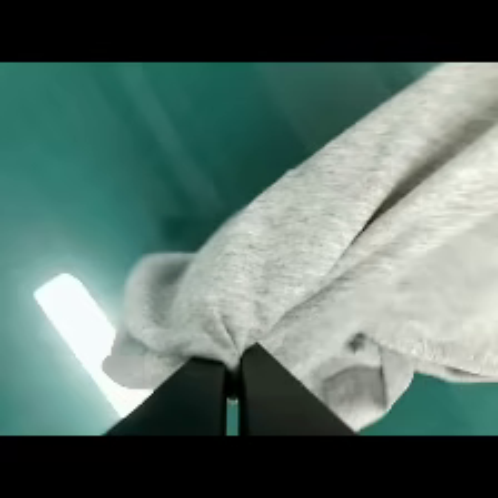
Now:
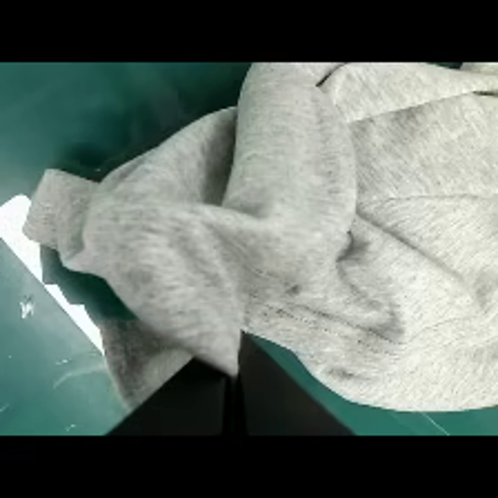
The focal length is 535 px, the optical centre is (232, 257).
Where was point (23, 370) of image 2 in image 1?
out of view
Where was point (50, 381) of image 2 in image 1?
out of view
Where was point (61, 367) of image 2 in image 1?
out of view
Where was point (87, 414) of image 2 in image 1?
out of view
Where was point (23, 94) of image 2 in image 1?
out of view
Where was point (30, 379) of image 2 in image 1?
out of view
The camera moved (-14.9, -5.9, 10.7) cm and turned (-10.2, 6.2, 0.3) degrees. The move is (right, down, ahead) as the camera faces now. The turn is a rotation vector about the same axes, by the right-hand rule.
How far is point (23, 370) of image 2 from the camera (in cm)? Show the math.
Match in image 1: out of view, so can't triangulate
Depth ~ 26.2 cm
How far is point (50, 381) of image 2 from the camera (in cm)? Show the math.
Match in image 1: out of view, so can't triangulate
Depth ~ 26.6 cm
